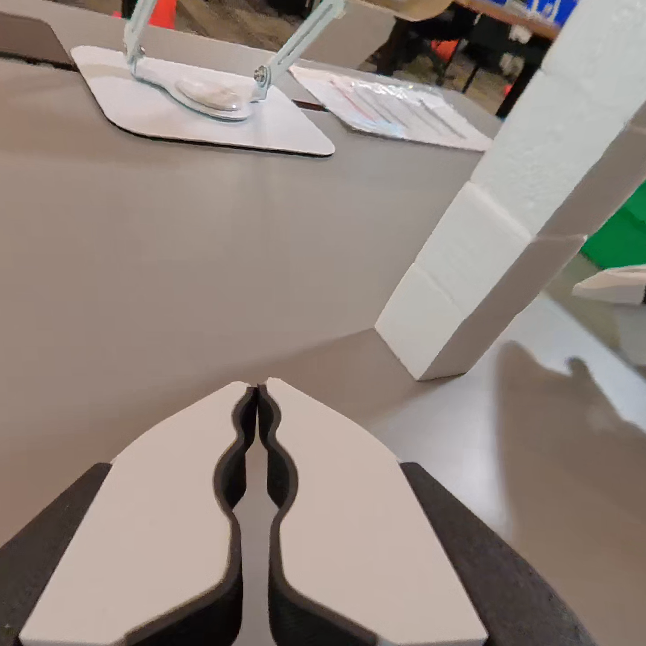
The camera sees pixel (x=441, y=600) at a depth of 65 millimetres.
The range from the camera to the tall white foam block located at (x=562, y=153) is 238 millimetres.
Pixel (x=346, y=128) lies at roughly 613 millimetres from the camera.
Out of pixel (x=122, y=383) and pixel (x=207, y=139), closest to the camera is pixel (x=122, y=383).
The actual distance between pixel (x=346, y=128) and the tall white foam block located at (x=562, y=153) is close to 408 millimetres.
Of pixel (x=183, y=507) and pixel (x=569, y=270), nearest the camera position is pixel (x=183, y=507).
